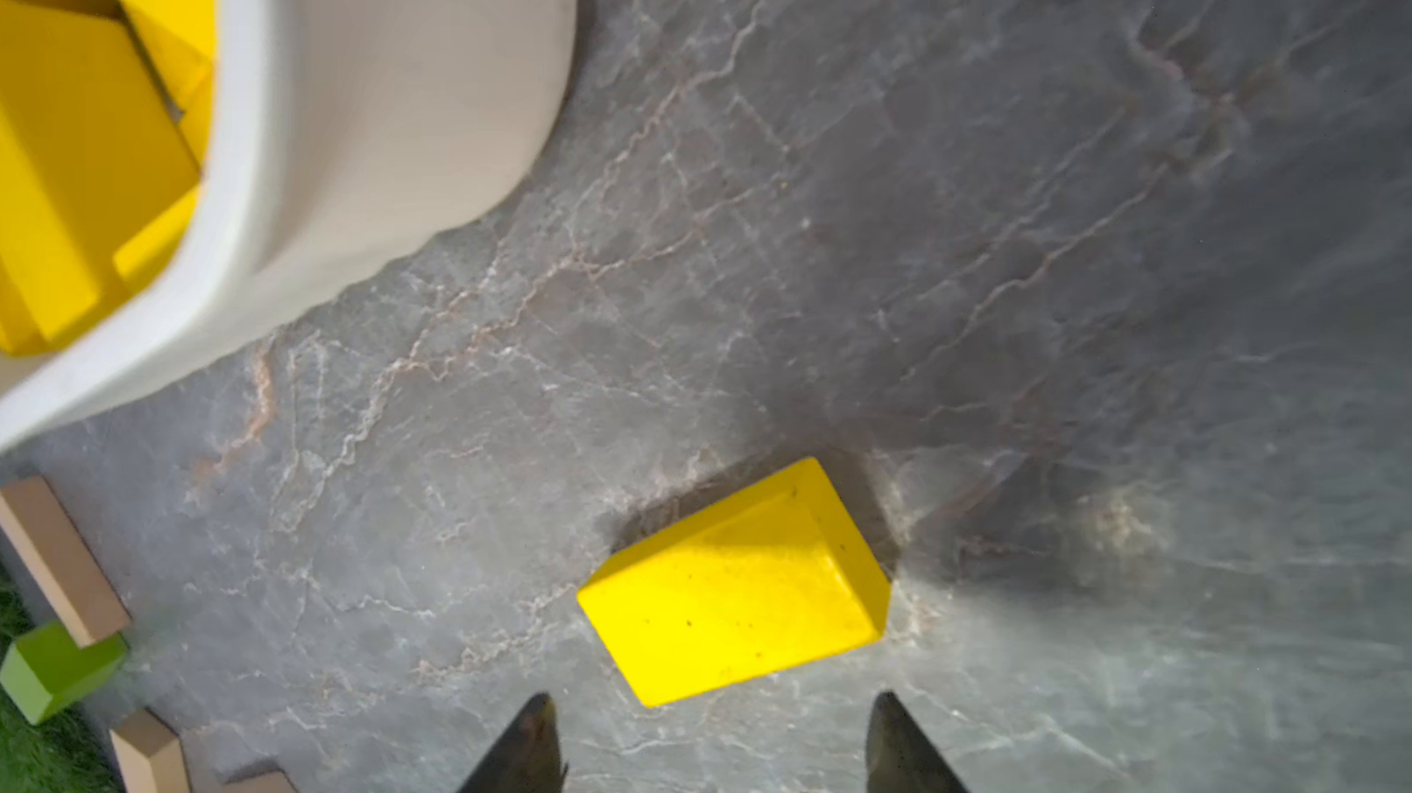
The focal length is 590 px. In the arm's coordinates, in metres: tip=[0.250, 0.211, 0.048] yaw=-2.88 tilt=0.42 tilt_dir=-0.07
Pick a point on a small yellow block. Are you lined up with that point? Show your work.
Small yellow block: at (751, 592)
Spot straight below the gripper: (753, 640)
Offset right in the image ≈ -0.001 m
Offset up in the image ≈ 0.011 m
Image right, in the arm's axes = (cos(yaw), sin(yaw)) = (cos(-2.88), sin(-2.88)) = (-0.966, -0.259)
Image up, in the arm's axes = (-sin(yaw), cos(yaw)) = (0.259, -0.966)
Move = offset right · image right + offset up · image up = -0.001 · (-0.966, -0.259) + 0.011 · (0.259, -0.966) = (0.004, -0.010) m
Goal = tip + move = (0.250, 0.211) + (0.004, -0.010) = (0.254, 0.201) m
Distance to move = √(0.004² + (-0.010)²) = 0.011 m
Lined up (within 0.02 m)? 0.011 < 0.02, so yes
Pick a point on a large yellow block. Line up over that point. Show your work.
Large yellow block: at (28, 85)
Spot straight below the gripper: (753, 640)
Offset right in the image ≈ -0.149 m
Offset up in the image ≈ 0.096 m
Image right, in the arm's axes = (cos(yaw), sin(yaw)) = (cos(-2.88), sin(-2.88)) = (-0.966, -0.259)
Image up, in the arm's axes = (-sin(yaw), cos(yaw)) = (0.259, -0.966)
Move = offset right · image right + offset up · image up = -0.149 · (-0.966, -0.259) + 0.096 · (0.259, -0.966) = (0.169, -0.054) m
Goal = tip + move = (0.250, 0.211) + (0.169, -0.054) = (0.419, 0.157) m
Distance to move = √(0.169² + (-0.054)²) = 0.177 m
Already lined up (within 0.02 m)? 0.177 ≥ 0.02, so no
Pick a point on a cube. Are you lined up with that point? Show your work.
Cube: at (51, 671)
Spot straight below the gripper: (753, 640)
Offset right in the image ≈ -0.329 m
Offset up in the image ≈ -0.119 m
Image right, in the arm's axes = (cos(yaw), sin(yaw)) = (cos(-2.88), sin(-2.88)) = (-0.966, -0.259)
Image up, in the arm's axes = (-sin(yaw), cos(yaw)) = (0.259, -0.966)
Move = offset right · image right + offset up · image up = -0.329 · (-0.966, -0.259) + (-0.119) · (0.259, -0.966) = (0.287, 0.200) m
Goal = tip + move = (0.250, 0.211) + (0.287, 0.200) = (0.537, 0.411) m
Distance to move = √(0.287² + 0.200²) = 0.350 m
Lined up (within 0.02 m)? 0.350 ≥ 0.02, so no
